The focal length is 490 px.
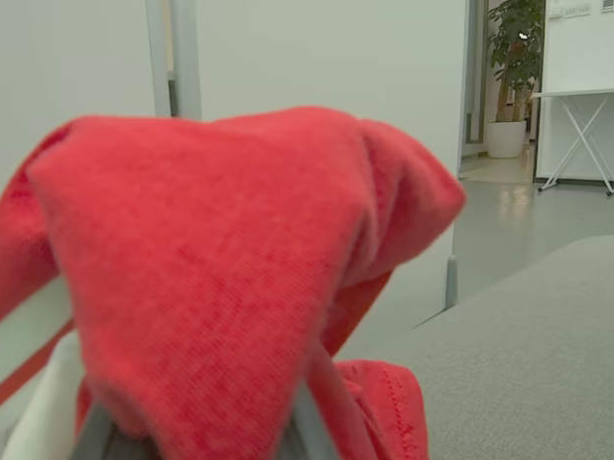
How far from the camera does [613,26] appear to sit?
3.525m

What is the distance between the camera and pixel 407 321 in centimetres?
136.2

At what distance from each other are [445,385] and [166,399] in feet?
1.923

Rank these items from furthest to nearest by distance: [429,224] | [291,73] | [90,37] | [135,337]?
[291,73] > [90,37] > [429,224] > [135,337]

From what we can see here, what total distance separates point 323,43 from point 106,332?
968 millimetres

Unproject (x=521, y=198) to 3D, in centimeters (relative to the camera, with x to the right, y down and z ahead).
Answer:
(144.5, -21.3, 378.3)

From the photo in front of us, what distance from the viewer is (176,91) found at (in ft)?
2.393

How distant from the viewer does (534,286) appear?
3.035ft

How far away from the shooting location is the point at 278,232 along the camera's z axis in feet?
0.239

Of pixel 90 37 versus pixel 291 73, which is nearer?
pixel 90 37

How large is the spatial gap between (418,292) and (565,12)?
3.120 metres

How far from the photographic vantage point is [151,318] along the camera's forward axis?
0.208ft

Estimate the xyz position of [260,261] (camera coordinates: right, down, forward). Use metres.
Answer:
(-0.006, 0.004, 0.070)

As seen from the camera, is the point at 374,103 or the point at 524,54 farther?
the point at 524,54

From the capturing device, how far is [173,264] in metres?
0.067

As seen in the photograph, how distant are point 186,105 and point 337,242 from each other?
0.719 meters

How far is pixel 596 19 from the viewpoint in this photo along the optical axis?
3.573m

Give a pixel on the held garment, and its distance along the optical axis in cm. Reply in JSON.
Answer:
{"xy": [196, 292], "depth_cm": 6.5}
